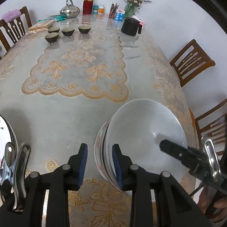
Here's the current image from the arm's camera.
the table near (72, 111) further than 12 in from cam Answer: No.
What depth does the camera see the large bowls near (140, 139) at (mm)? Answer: It's roughly 154 mm from the lens.
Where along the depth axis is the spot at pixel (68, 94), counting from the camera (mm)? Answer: Looks like 238 mm.
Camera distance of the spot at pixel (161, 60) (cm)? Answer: I'd estimate 44.1 cm.
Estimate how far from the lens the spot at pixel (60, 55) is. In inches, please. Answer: Somewhere near 11.5 in.
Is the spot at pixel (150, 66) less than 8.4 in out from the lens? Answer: No.
